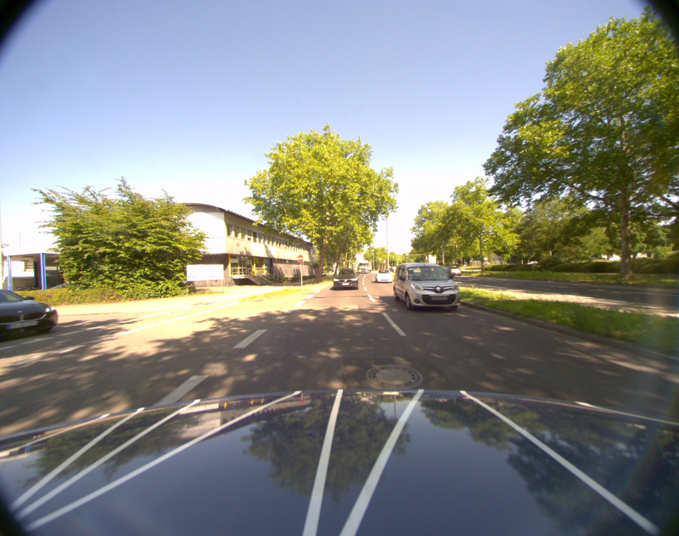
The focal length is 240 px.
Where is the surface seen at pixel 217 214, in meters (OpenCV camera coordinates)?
(-13.92, -6.29, 26.89)

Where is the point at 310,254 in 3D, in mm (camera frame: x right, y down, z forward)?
(-7766, -4116, 60800)

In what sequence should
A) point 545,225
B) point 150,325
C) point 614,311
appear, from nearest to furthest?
point 614,311, point 150,325, point 545,225

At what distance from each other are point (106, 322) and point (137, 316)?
114cm

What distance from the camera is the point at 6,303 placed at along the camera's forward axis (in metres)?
7.01

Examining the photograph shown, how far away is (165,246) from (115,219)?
3.28m

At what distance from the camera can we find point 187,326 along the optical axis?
7607mm

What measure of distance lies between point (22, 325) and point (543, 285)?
2267 cm

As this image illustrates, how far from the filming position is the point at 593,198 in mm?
21091

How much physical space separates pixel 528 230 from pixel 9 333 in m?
49.3

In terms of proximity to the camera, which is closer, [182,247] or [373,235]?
[182,247]

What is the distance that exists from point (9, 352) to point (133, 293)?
12635 millimetres

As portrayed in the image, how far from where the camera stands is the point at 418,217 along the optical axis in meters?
61.3

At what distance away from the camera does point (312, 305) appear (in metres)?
11.5

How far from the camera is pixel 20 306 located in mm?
6763

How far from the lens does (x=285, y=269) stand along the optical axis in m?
45.0

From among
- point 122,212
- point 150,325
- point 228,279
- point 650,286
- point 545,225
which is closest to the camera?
point 150,325

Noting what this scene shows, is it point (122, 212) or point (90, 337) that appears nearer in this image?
point (90, 337)

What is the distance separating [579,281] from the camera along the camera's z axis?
1686 centimetres

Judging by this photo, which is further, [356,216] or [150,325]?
[356,216]

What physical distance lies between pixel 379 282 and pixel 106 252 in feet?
64.8

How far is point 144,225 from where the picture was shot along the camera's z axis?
15.9 m

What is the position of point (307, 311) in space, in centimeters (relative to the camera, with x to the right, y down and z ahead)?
(-141, 169, 1002)
